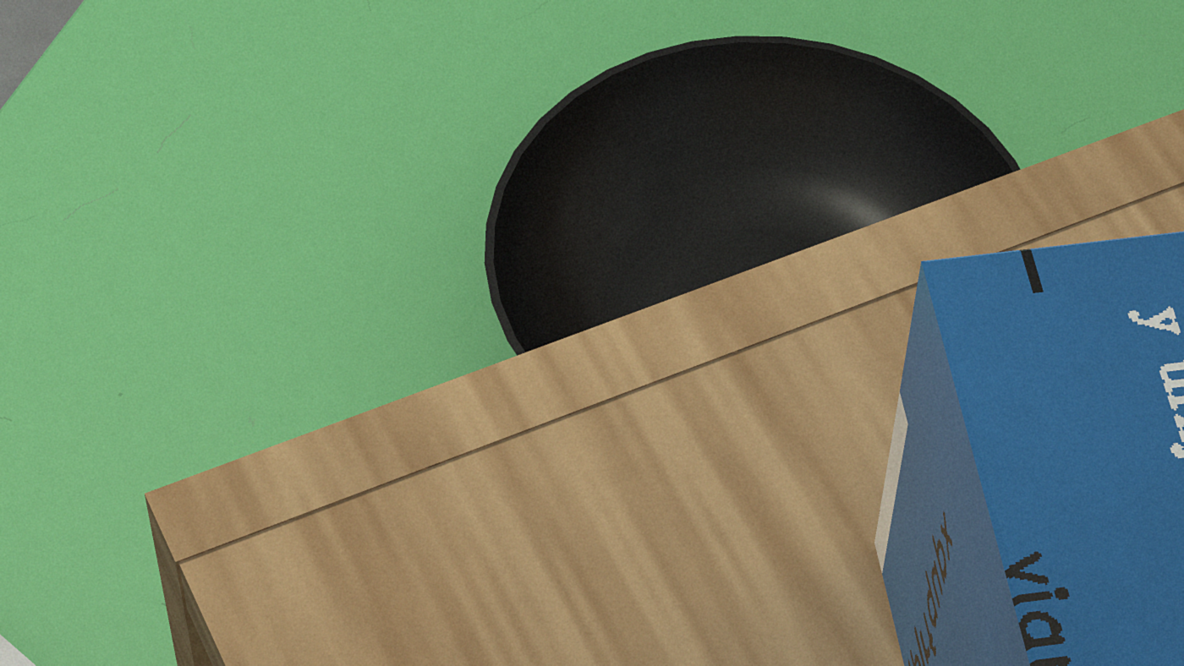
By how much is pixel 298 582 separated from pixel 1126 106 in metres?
0.659

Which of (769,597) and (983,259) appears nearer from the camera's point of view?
(983,259)

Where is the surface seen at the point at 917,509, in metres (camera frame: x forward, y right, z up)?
(0.466, 0.049, -0.027)

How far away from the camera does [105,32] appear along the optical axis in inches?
43.90

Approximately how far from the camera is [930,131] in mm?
1053

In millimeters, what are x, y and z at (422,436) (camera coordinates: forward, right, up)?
(516, -28, -17)

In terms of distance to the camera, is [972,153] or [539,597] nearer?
[539,597]

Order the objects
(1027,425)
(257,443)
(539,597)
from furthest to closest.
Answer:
1. (257,443)
2. (539,597)
3. (1027,425)

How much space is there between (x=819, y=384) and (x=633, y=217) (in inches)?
21.13

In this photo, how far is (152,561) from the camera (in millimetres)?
984

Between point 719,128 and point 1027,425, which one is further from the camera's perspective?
point 719,128

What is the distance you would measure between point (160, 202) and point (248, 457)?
0.568m

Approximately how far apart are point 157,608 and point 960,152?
31.1 cm

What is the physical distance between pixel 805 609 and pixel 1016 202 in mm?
93

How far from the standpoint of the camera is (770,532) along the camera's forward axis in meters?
0.506

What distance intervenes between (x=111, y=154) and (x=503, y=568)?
60.9cm

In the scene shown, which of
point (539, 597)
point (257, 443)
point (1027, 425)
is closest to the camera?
point (1027, 425)

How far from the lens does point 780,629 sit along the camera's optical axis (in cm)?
49.6

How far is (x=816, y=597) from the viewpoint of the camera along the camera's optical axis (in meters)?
0.499

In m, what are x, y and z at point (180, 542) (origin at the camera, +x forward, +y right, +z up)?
(0.503, -0.067, -0.034)

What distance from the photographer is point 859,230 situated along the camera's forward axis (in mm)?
543

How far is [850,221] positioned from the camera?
1062 mm

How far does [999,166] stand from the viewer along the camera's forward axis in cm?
103.4
